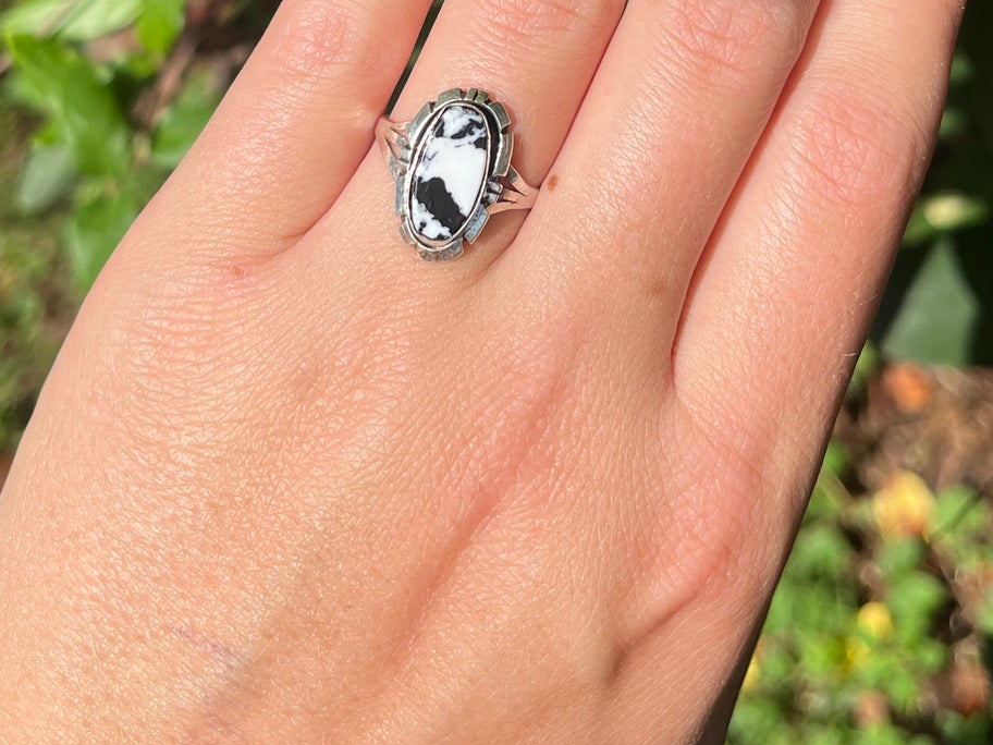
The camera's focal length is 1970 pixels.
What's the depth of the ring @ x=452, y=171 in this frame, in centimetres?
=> 22.4 centimeters
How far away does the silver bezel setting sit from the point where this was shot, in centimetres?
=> 22.4 centimeters
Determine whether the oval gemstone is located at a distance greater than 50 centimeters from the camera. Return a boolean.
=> false
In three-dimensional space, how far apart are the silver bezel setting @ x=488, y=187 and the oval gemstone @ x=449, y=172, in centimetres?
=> 0.5 centimeters
